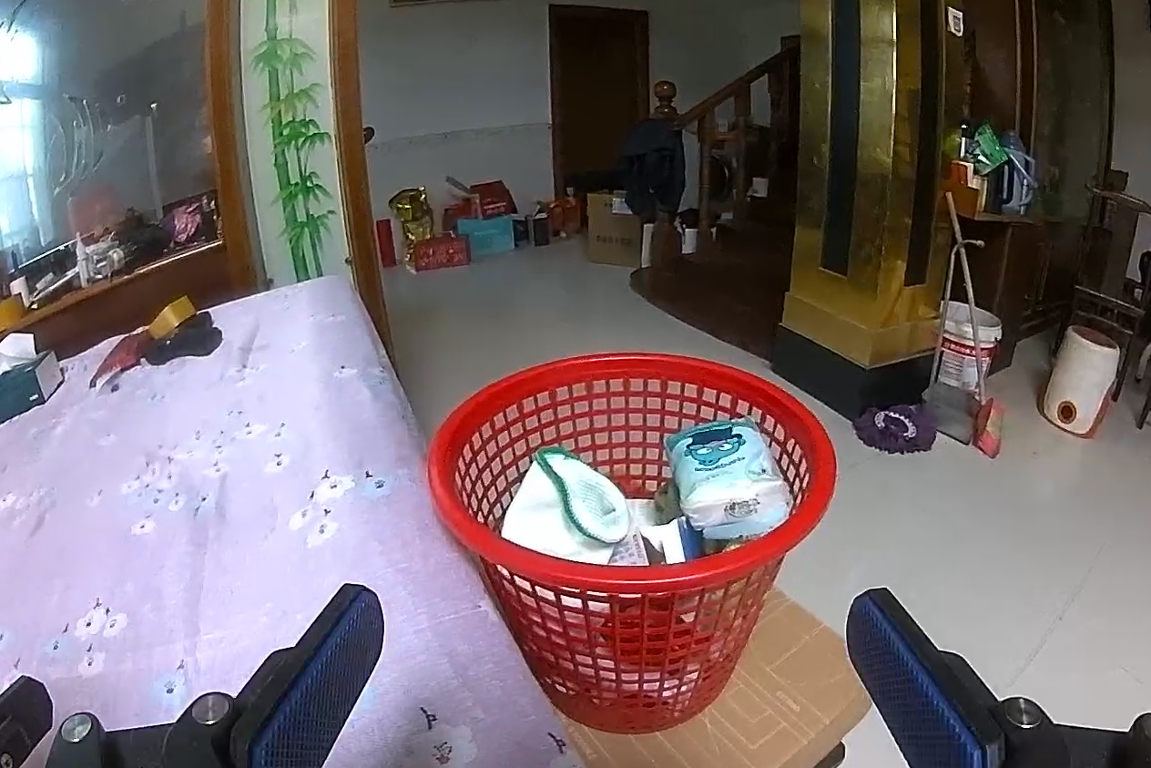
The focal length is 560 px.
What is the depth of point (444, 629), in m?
0.206
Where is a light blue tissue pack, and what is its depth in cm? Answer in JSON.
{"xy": [726, 477], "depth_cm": 26.9}
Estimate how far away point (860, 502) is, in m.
1.501
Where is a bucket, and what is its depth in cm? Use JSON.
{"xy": [969, 345], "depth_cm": 181.6}
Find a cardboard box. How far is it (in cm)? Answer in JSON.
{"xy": [753, 746], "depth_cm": 30.2}
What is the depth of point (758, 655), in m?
0.366
